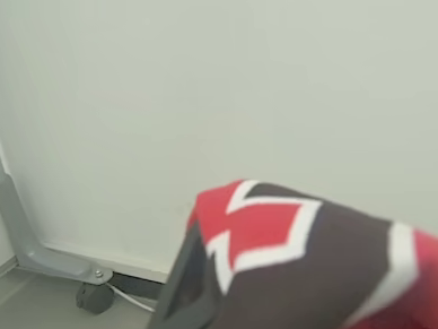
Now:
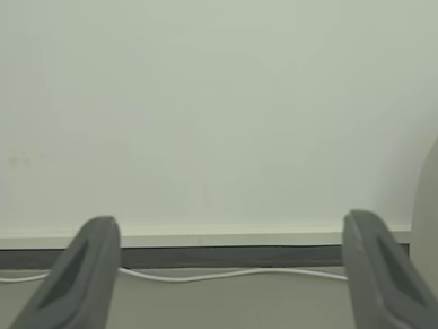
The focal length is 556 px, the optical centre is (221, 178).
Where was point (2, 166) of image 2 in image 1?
[177, 207]
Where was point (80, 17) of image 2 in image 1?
[280, 84]
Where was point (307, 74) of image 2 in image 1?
out of view
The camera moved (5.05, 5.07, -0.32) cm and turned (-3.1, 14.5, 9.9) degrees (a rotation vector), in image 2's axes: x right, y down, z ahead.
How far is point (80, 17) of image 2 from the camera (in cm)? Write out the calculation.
Match in image 1: (280, 84)
Lens distortion: small
Without the rotation = (280, 84) rotated by (3.1, -14.5, -9.9) degrees = (119, 55)
Disparity in x = 119 − 80 = 39 px
Pixels from centre = 119 − 221 = -102 px
Depth = (focal length × move right − pixels from centre × move ahead) / disparity = (556 × 5.05 − (-102) × (-0.32)) / 39 = (2807.8 − 32.64) / 39 = 2775.16 / 39 = 71.2 cm
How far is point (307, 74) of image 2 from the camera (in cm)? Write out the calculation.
Match in image 1: out of view, so can't triangulate
Estimated depth ≈ 71.6 cm
